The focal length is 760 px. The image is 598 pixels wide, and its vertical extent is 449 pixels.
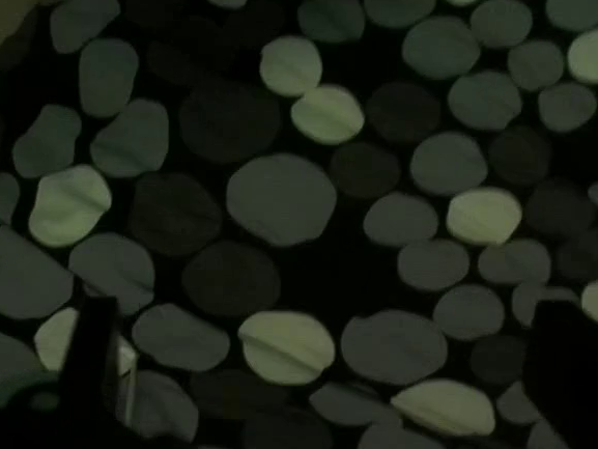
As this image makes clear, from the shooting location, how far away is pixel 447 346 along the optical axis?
62.0 centimetres

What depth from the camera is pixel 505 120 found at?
1.927 feet

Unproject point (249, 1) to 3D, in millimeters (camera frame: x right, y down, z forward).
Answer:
(-42, -183, 631)

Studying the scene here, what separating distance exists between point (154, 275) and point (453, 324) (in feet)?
0.785

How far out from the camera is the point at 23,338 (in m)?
0.638

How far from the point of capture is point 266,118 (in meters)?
0.604

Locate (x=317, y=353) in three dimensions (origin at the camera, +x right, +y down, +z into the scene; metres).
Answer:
(0.014, 0.104, 0.623)

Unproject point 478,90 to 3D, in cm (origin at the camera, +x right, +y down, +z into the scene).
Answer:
(12.8, -9.7, 58.6)

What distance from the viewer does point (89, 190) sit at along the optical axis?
0.623 m

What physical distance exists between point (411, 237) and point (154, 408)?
0.267 meters

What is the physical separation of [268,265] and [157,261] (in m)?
0.092

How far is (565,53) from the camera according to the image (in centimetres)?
57.8

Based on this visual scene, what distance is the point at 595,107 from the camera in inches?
22.95

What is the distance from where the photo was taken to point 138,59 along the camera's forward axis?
2.112 feet

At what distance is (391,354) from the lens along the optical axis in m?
0.622

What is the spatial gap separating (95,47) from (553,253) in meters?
0.413

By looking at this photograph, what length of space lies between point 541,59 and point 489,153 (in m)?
0.074

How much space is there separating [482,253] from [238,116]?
214 mm
